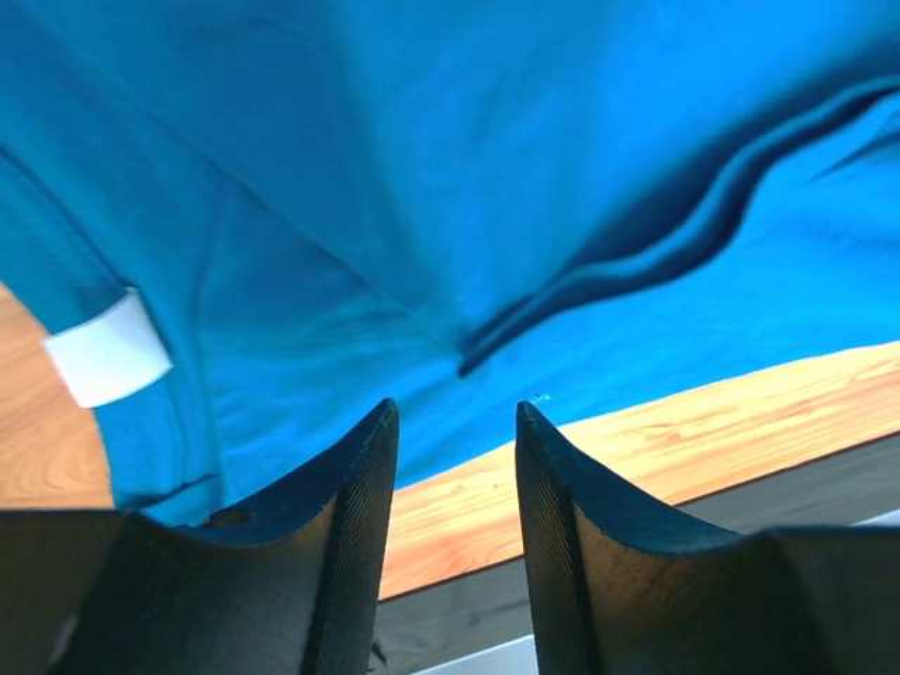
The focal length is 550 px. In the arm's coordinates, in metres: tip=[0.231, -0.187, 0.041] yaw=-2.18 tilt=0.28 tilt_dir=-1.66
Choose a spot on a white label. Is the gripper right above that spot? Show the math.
White label: at (107, 357)
Spot straight below the gripper: (435, 356)
Offset right in the image ≈ -0.082 m
Offset up in the image ≈ 0.023 m
Image right, in the arm's axes = (cos(yaw), sin(yaw)) = (cos(-2.18), sin(-2.18)) = (-0.572, -0.820)
Image up, in the arm's axes = (-sin(yaw), cos(yaw)) = (0.820, -0.572)
Move = offset right · image right + offset up · image up = -0.082 · (-0.572, -0.820) + 0.023 · (0.820, -0.572) = (0.066, 0.054) m
New position = tip + move = (0.231, -0.187) + (0.066, 0.054) = (0.297, -0.133) m
Length of the move = √(0.066² + 0.054²) = 0.085 m
Lined up (within 0.02 m)? 0.085 ≥ 0.02, so no
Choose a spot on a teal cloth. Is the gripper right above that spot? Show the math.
Teal cloth: at (457, 210)
Spot straight below the gripper: (435, 356)
Offset right in the image ≈ 0.006 m
Offset up in the image ≈ 0.048 m
Image right, in the arm's axes = (cos(yaw), sin(yaw)) = (cos(-2.18), sin(-2.18)) = (-0.572, -0.820)
Image up, in the arm's axes = (-sin(yaw), cos(yaw)) = (0.820, -0.572)
Move = offset right · image right + offset up · image up = 0.006 · (-0.572, -0.820) + 0.048 · (0.820, -0.572) = (0.036, -0.032) m
New position = tip + move = (0.231, -0.187) + (0.036, -0.032) = (0.267, -0.219) m
Length of the move = √(0.036² + (-0.032)²) = 0.048 m
Lined up (within 0.02 m)? 0.048 ≥ 0.02, so no
